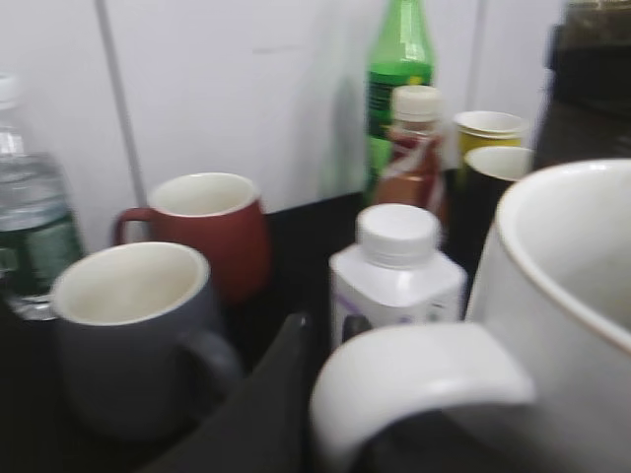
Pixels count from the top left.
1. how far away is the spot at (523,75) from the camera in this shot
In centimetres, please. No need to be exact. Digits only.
61
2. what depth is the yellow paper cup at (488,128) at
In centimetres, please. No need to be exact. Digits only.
55
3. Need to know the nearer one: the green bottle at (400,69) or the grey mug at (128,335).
grey mug
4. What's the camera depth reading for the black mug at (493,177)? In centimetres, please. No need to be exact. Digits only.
38
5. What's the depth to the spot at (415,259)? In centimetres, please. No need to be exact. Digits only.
24
